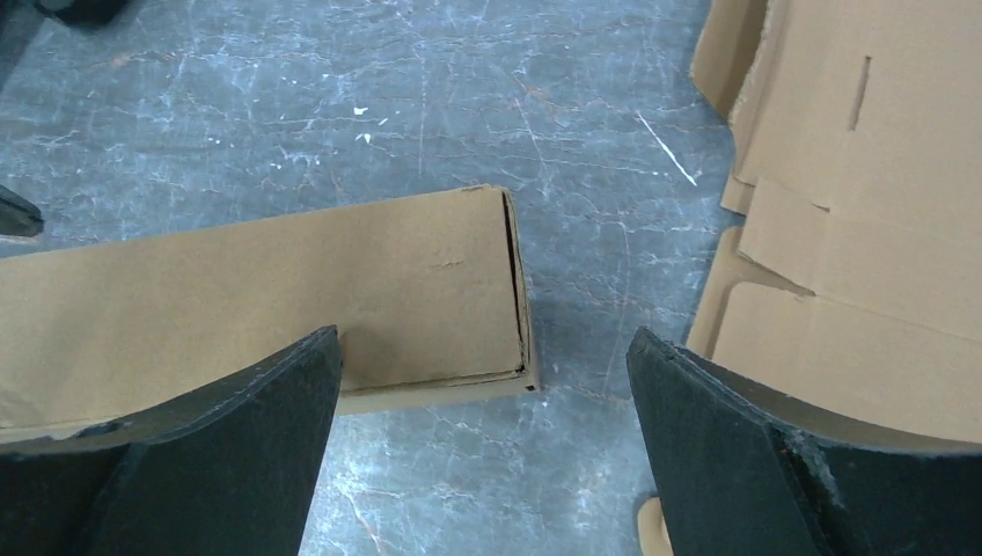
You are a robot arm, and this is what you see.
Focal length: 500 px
[request] Depth reading at the cardboard seen at [138, 317], in centimeters? Just the number.
[reply] 16.0
[request] The cardboard seen at [138, 317] sits on which side of the fingers, left or right?
[reply] left
